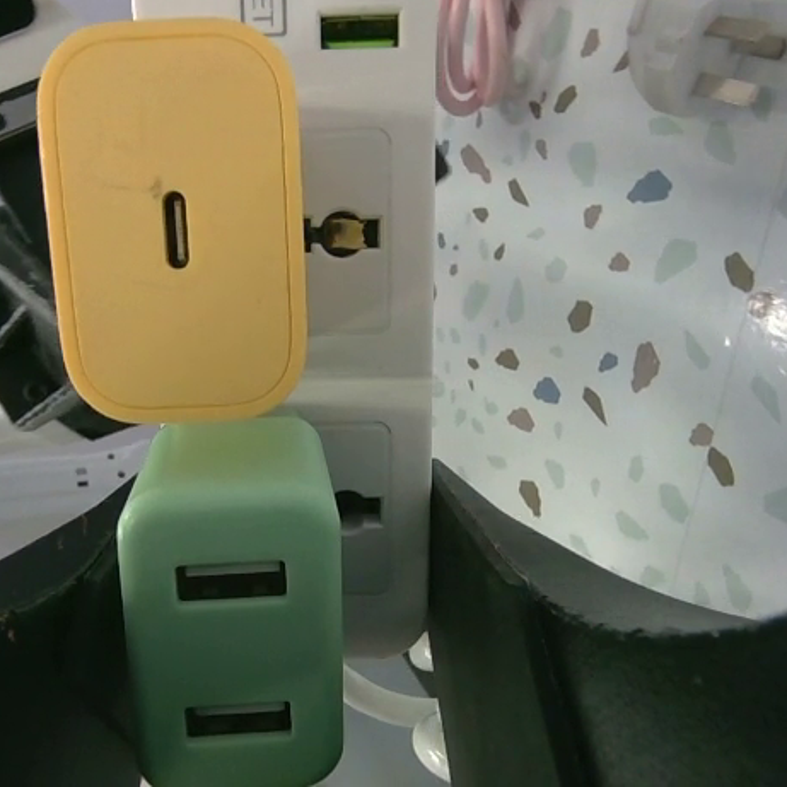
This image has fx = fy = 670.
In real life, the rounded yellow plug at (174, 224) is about 4.6 cm long.
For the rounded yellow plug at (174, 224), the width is 2.9 cm.
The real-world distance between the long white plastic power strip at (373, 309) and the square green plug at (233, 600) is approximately 4.9 cm.
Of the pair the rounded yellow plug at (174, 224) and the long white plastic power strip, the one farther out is the long white plastic power strip.
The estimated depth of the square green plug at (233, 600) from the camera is 8.2 cm.
